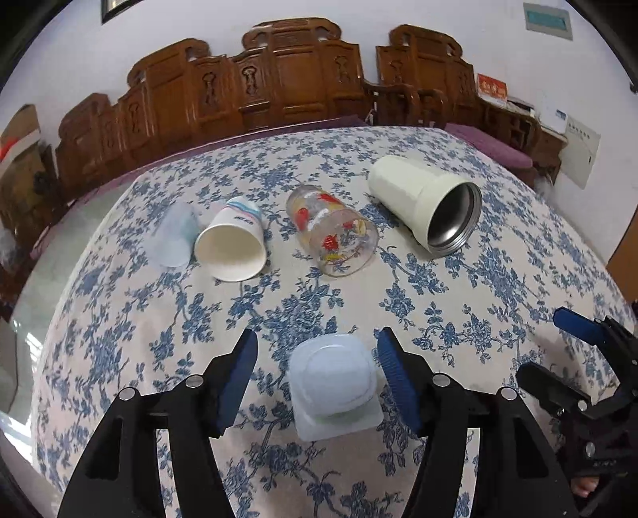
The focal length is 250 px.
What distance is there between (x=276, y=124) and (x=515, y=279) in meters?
1.261

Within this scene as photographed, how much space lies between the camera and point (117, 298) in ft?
0.795

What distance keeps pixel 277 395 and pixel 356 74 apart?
4.711ft

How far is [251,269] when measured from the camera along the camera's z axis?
0.809ft

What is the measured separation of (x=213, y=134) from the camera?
3.517ft

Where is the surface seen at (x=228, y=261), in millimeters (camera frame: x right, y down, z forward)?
(-93, -9, 240)

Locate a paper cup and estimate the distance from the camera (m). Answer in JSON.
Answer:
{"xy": [233, 247], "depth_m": 0.229}

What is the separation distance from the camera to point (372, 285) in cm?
23.6

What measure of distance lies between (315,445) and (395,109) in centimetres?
102.9

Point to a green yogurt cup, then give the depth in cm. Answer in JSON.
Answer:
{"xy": [333, 385], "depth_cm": 11.5}

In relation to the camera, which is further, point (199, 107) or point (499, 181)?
point (199, 107)

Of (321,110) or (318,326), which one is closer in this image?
(318,326)

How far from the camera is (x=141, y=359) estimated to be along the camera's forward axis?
18.7 cm

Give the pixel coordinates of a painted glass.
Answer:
(335, 235)

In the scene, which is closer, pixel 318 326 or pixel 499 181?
pixel 318 326

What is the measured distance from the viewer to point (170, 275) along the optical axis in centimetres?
26.4

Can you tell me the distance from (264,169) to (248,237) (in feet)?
0.931

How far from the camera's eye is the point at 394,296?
0.737ft

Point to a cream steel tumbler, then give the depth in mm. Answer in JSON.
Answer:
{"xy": [431, 205], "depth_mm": 206}

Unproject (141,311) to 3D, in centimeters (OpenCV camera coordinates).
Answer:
(-20.7, 4.7, 22.8)

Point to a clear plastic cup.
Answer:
(174,235)

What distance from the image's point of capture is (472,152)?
0.510 metres
